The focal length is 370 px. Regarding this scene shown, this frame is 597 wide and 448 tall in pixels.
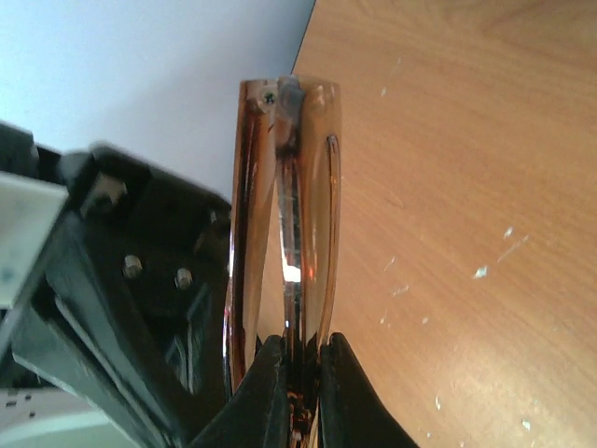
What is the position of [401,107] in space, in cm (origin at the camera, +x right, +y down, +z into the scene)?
(10.7, -11.8, 37.5)

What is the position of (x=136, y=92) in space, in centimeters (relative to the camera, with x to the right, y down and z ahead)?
(-25.3, -20.2, 56.7)

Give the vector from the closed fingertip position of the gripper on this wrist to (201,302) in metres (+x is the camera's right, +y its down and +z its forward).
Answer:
(-0.040, 0.000, 0.051)

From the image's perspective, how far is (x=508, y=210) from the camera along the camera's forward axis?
0.276 m

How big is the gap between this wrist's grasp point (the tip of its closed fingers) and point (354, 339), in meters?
0.334

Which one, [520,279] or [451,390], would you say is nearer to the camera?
[520,279]

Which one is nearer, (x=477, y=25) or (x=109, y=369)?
(x=109, y=369)

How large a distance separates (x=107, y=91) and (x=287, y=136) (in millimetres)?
586

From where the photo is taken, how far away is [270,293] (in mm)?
578

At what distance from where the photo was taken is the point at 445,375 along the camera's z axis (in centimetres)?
30.9

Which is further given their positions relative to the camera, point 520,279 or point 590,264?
point 520,279

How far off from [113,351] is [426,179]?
30.4 cm

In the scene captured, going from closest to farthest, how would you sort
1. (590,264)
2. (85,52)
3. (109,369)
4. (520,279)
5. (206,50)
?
(109,369) < (590,264) < (520,279) < (85,52) < (206,50)

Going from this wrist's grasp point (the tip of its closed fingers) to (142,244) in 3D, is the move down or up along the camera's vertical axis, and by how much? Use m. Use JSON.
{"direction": "up", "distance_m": 0.024}

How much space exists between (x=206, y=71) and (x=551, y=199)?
0.523 m

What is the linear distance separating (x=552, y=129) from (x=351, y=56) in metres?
0.268

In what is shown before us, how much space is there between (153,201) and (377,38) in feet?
1.197

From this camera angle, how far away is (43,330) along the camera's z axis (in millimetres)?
120

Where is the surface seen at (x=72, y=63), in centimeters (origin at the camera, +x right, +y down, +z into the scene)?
(-32.1, -22.6, 51.3)

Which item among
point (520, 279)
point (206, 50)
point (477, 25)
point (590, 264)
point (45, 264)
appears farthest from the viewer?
point (206, 50)

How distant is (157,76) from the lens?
566 mm

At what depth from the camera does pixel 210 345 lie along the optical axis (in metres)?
0.124

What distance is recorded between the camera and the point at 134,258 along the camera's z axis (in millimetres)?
133

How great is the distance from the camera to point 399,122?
0.376 meters

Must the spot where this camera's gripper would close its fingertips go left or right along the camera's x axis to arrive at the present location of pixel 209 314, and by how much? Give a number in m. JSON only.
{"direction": "left", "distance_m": 0.035}

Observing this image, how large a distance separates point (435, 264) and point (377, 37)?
266mm

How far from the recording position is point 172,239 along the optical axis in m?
0.156
